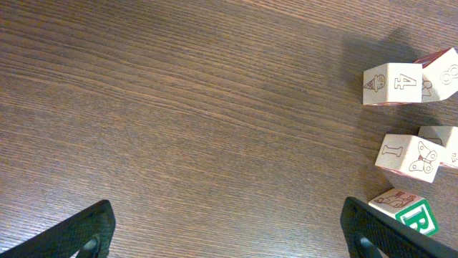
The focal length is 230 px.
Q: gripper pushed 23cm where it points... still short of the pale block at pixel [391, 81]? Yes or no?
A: No
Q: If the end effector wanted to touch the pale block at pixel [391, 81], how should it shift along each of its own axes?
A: Right 12.6cm / up 2.7cm / forward 10.5cm
